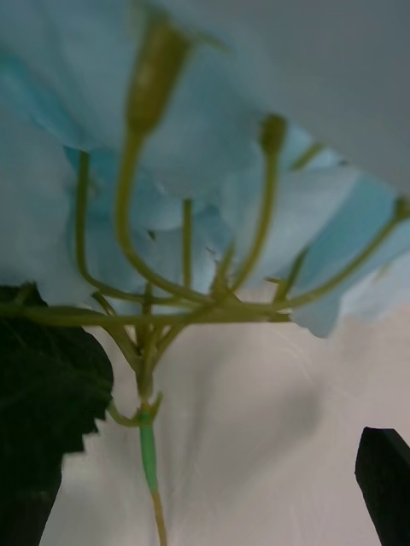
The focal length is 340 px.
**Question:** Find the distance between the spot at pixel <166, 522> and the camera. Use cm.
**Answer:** About 13.6 centimetres from the camera.

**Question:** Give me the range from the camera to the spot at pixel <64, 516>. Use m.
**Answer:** I'd estimate 0.137 metres.

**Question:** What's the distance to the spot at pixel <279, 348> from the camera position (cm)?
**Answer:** Roughly 11.8 centimetres.

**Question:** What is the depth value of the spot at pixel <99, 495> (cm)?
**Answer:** About 13.5 centimetres from the camera.

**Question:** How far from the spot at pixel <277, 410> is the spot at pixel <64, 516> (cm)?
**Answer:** It's about 9.9 centimetres.

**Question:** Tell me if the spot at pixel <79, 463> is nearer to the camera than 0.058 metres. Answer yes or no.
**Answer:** no

